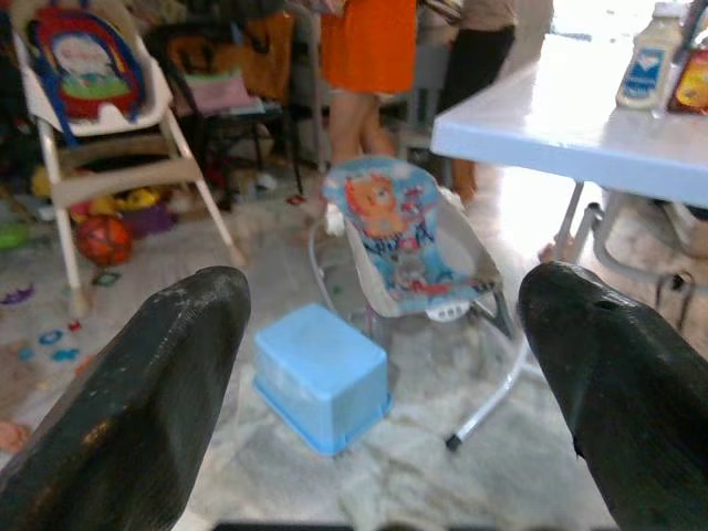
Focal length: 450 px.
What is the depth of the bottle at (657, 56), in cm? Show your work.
Actual size: about 5.0 cm
Endpoints: (634, 49), (670, 61)
Apparent size = sqrt((670 - 634)^2 + (61 - 49)^2) = 38 px
Depth = focal length * actual size / apparent size = 450 * 5.0 / 38 = 59.2 cm
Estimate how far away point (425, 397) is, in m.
1.10
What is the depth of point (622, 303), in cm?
7.5
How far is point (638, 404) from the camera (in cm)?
6.5
